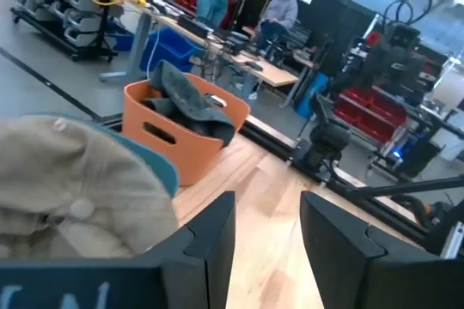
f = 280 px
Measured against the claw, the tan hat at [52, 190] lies left.
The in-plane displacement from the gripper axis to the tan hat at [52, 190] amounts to 14.9 centimeters left and 3.5 centimeters down.
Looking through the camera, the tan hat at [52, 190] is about 20.0 centimeters away.
